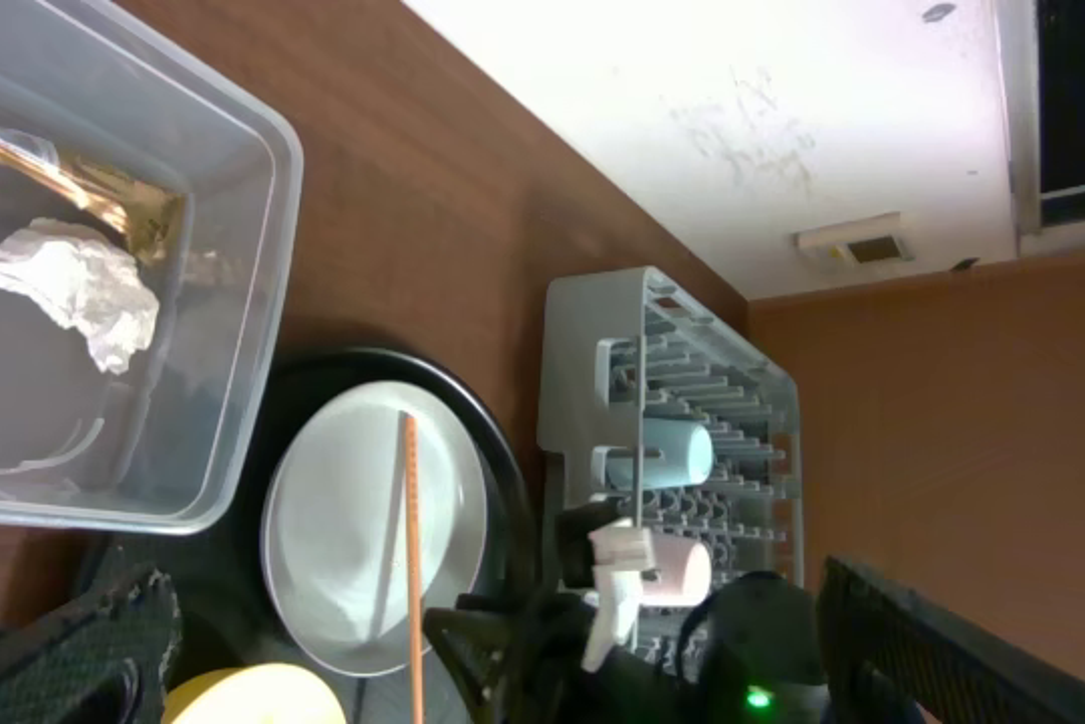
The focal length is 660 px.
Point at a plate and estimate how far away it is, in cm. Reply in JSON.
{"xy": [334, 572], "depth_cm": 41.4}
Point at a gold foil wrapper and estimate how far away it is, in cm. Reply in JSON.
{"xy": [139, 210], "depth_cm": 31.5}
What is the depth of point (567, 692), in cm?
32.5
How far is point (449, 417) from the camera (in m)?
0.485
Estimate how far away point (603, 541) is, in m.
0.333
